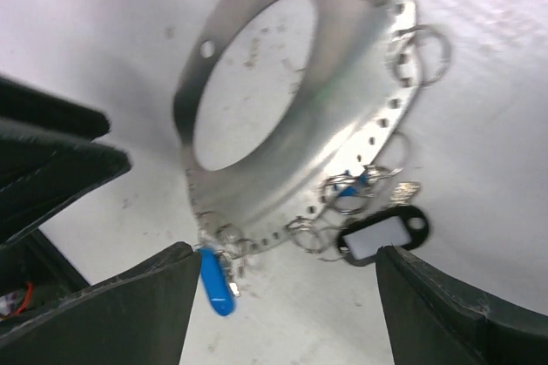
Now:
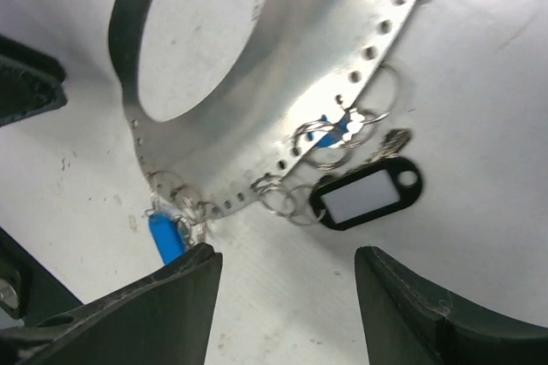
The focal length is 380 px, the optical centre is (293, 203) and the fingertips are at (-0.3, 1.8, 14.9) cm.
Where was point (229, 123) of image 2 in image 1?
[269, 174]
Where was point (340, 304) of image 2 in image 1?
[360, 333]
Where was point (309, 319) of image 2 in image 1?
[333, 346]
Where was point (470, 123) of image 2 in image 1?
[468, 179]
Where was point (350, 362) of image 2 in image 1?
out of view
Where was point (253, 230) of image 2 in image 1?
[286, 264]
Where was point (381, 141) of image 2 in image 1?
[394, 192]
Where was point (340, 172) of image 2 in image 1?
[360, 216]
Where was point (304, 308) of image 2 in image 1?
[329, 336]
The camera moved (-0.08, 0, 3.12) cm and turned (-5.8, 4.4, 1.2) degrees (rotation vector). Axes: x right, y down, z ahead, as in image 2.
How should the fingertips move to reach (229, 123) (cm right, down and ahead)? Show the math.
In image 1: (269, 174)
Lens distortion: small
Corrected for the turn = (269, 174) rotated by (5.8, -4.4, -1.2) degrees = (238, 135)
Parallax in y = 135 - 123 = 12 px
Pixels from centre = 135 - 203 = -68 px
Depth = (focal length × move down - pixels from centre × move ahead) / parallax = (380 × 0 - (-68) × 3.12) / 12 = (0 - (-212.16)) / 12 = 212.16 / 12 = 17.7 cm
Right of the camera = (x - centre x) × depth / focal length = (229 - 293) × 17.7 / 380 = -3.0 cm
Down from the camera = (y - centre y) × depth / focal length = (123 - 203) × 17.7 / 380 = -3.7 cm
Offset = (right, down, depth) - fingertips = (-3.0, -3.7, 17.7) - (-0.3, 1.8, 14.9) = (-2.7, -5.5, 2.8) cm
If I closed now, would that point be between the fingertips? no
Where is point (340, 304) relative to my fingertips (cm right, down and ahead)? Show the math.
In image 1: (360, 333)
Lens distortion: small
Corrected for the turn = (360, 333) rotated by (5.8, -4.4, -1.2) degrees = (331, 289)
Parallax in y = 289 - 304 = -15 px
Pixels from centre = 289 - 203 = 86 px
Depth = (focal length × move down - pixels from centre × move ahead) / parallax = (380 × 0 - 86 × 3.12) / (-15) = (0 - 268.32) / (-15) = -268.32 / (-15) = 17.9 cm
Right of the camera = (x - centre x) × depth / focal length = (340 - 293) × 17.9 / 380 = 2.2 cm
Down from the camera = (y - centre y) × depth / focal length = (304 - 203) × 17.9 / 380 = 4.8 cm
Offset = (right, down, depth) - fingertips = (2.2, 4.8, 17.9) - (-0.3, 1.8, 14.9) = (2.5, 3.0, 3.0) cm
If I closed now, would that point be between the fingertips? no
